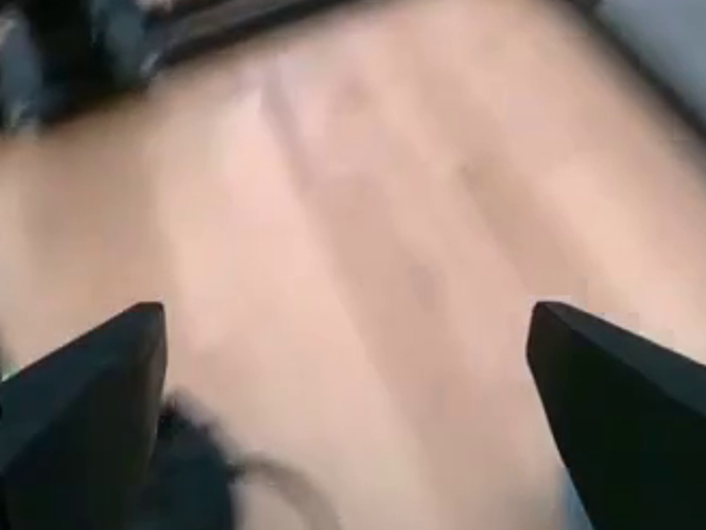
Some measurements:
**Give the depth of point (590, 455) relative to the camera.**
0.095 meters.

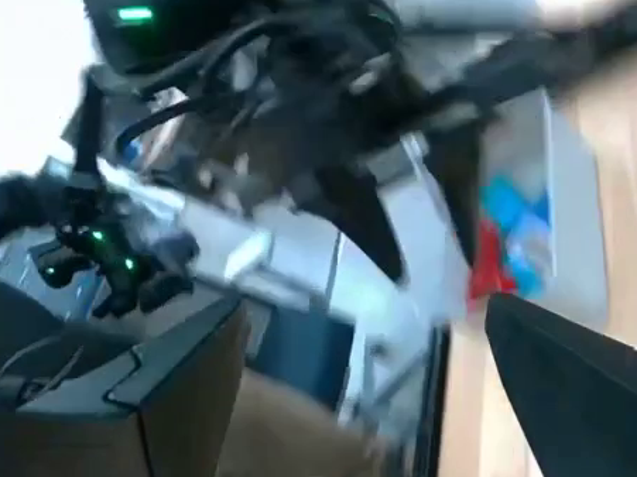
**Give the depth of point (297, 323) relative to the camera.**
1.400 meters.

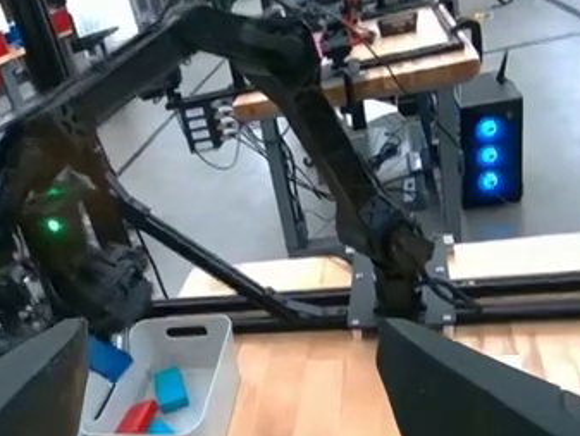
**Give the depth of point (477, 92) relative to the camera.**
2.616 meters.

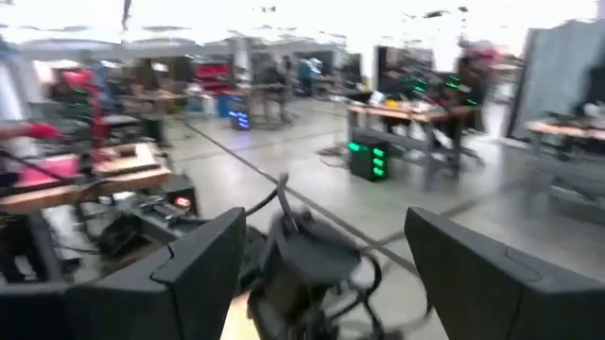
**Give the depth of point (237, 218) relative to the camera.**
0.096 meters.

